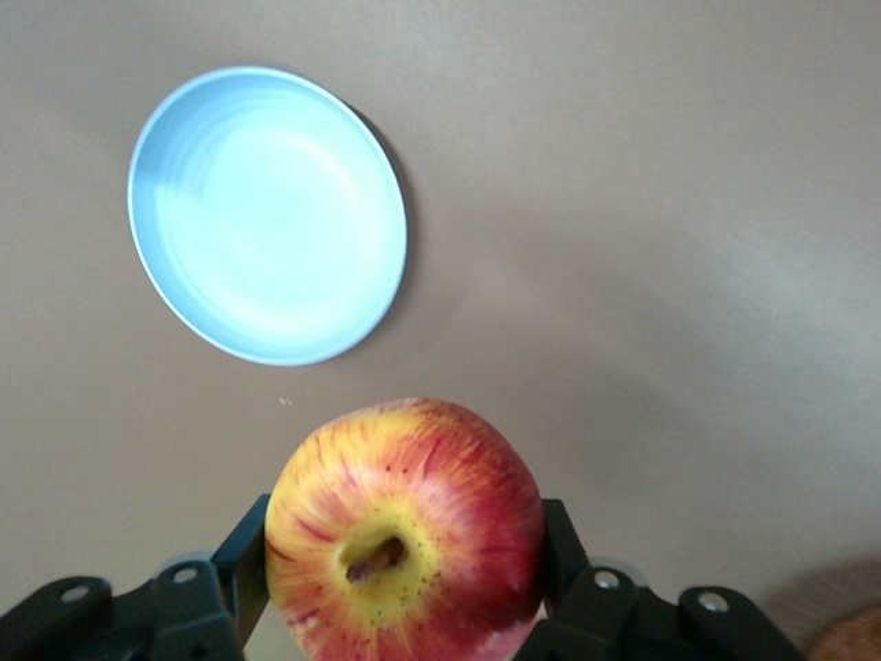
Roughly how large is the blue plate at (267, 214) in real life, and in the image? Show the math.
Real size ≈ 20.1 cm
Opposite edges: (198, 77), (336, 354)
Apparent size = √((336 - 198)² + (354 - 77)²) = 309 px
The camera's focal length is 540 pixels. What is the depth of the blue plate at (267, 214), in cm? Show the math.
Depth = focal length · real size / apparent size = 540 · 20.1 / 309 = 35.1 cm
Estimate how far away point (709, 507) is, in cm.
41.3
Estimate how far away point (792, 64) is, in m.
0.311
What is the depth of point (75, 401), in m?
0.469
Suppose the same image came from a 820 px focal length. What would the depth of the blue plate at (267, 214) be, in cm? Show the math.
Depth = focal length · real size / apparent size = 820 · 20.1 / 309 = 53.3 cm
